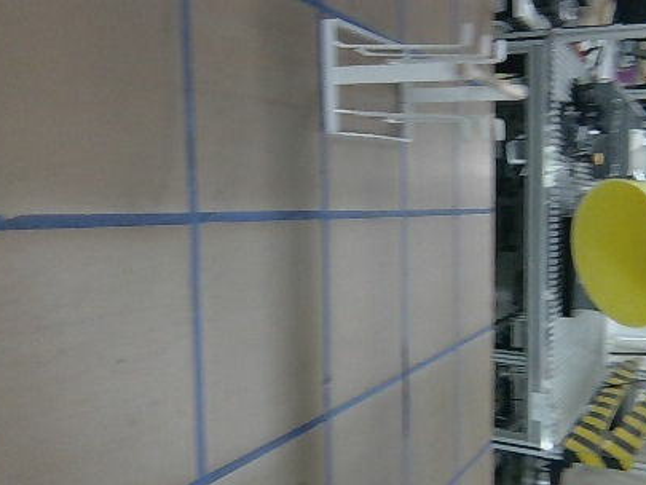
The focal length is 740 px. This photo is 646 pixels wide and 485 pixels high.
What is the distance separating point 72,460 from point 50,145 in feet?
0.611

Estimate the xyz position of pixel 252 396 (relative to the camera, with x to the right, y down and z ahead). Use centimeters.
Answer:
(-5.3, 11.7, 56.3)

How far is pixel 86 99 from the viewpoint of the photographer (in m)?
0.432

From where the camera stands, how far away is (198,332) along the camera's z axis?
0.513 metres

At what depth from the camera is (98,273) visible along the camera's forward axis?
17.67 inches

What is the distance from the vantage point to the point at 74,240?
0.435 meters

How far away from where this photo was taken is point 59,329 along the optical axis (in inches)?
17.11

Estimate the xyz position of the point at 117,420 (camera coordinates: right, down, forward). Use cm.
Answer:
(-12.9, 11.2, 47.1)

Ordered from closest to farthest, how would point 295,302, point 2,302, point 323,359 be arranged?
point 2,302 < point 295,302 < point 323,359

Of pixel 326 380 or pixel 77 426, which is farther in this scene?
pixel 326 380

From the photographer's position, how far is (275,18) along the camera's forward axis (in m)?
0.552

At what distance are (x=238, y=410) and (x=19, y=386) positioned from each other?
0.573ft

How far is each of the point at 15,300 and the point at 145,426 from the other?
0.127 metres

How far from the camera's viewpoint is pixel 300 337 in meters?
0.606

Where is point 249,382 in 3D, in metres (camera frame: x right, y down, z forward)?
(-0.055, 0.105, 0.558)

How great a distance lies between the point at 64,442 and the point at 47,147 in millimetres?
173

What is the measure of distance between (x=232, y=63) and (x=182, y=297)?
16.5cm

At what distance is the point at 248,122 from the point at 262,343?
16.7 cm

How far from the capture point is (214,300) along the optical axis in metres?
0.522

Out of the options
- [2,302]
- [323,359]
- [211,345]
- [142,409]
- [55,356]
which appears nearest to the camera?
[2,302]

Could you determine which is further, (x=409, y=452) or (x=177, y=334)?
(x=409, y=452)

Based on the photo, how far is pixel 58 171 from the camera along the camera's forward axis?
1.391 feet

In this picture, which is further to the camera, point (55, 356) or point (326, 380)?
point (326, 380)
